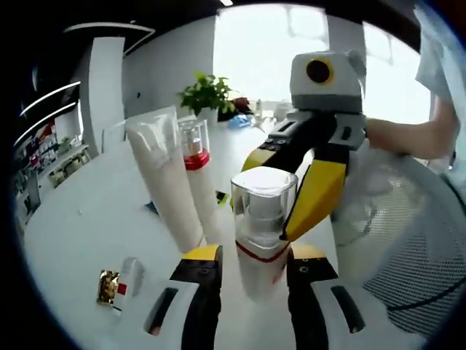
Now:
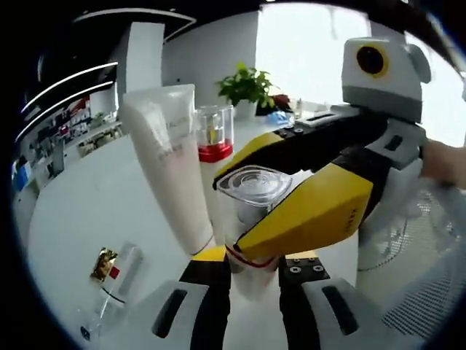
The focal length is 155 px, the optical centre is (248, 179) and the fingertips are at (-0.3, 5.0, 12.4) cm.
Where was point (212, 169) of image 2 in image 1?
[196, 175]
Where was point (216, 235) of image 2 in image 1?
[206, 234]
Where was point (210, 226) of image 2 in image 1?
[200, 226]
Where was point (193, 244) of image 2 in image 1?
[190, 244]
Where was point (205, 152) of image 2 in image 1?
[189, 161]
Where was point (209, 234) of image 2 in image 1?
[200, 234]
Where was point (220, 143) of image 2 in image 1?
[199, 152]
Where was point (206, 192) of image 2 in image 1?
[194, 196]
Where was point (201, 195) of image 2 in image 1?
[190, 199]
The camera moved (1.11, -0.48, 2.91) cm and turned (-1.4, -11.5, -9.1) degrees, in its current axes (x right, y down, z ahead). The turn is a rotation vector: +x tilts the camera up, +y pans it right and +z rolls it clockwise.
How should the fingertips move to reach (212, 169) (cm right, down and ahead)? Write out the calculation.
Match in image 1: (196, 175)
Lens distortion: too large to triangulate
Depth by eye ≈ 13.6 cm
Right of the camera = (x - centre x) · depth / focal length = (212 - 248) · 13.6 / 155 = -3.2 cm
Down from the camera = (y - centre y) · depth / focal length = (169 - 179) · 13.6 / 155 = -0.9 cm
From the fingertips = (right, down, depth) - fingertips = (-3.2, -0.9, 13.6) - (-0.3, 5.0, 12.4) = (-2.9, -5.9, 1.2) cm
Between the fingers? no
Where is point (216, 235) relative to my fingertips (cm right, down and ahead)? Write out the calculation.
Match in image 1: (206, 234)
Lens distortion: too large to triangulate
Depth by eye ≈ 18.8 cm
Right of the camera ≈ -4.1 cm
Down from the camera ≈ 7.2 cm
From the fingertips = (right, down, depth) - fingertips = (-4.1, 7.2, 18.8) - (-0.3, 5.0, 12.4) = (-3.8, 2.2, 6.4) cm
Between the fingers? no
